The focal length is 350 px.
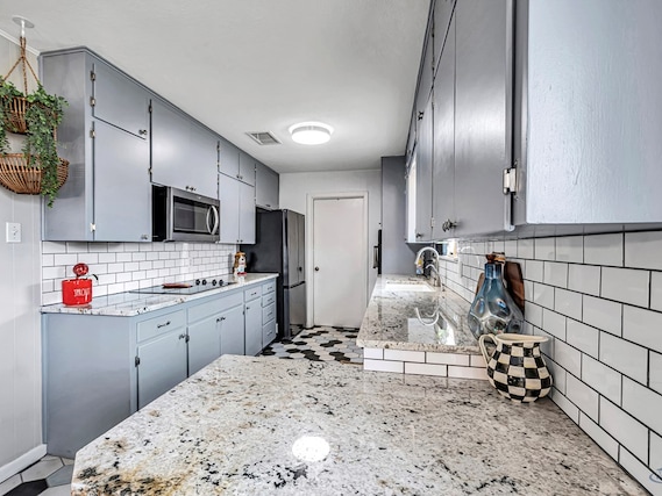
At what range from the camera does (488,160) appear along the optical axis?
2.12ft

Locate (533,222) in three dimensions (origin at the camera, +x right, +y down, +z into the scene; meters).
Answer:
(0.27, -0.03, 0.49)

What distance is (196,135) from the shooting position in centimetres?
305

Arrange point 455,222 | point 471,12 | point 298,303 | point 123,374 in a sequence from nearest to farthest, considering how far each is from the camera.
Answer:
point 471,12 < point 455,222 < point 123,374 < point 298,303

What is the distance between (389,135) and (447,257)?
1402 mm

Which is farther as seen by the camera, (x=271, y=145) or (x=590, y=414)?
(x=271, y=145)

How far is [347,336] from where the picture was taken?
15.2 feet

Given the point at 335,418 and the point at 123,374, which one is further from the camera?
the point at 123,374

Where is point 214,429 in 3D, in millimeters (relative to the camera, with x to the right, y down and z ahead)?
(-258, 401, 772)

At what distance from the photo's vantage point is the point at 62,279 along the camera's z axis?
2143 mm

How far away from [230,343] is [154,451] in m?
2.54

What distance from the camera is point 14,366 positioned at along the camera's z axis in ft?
6.05

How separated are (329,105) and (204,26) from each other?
117cm

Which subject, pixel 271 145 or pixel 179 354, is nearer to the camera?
pixel 179 354

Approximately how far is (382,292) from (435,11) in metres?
1.77

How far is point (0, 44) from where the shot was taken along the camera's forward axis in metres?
1.77

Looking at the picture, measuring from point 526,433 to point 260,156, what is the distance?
400cm

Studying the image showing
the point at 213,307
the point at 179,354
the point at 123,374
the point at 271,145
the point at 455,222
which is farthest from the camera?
the point at 271,145

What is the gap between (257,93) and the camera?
99.0 inches

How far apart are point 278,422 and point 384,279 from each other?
2.95m

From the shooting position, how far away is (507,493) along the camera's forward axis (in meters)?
0.59

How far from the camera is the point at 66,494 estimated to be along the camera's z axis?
1667 millimetres

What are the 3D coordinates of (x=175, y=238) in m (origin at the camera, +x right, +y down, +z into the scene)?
(-1.17, -0.07, 2.60)
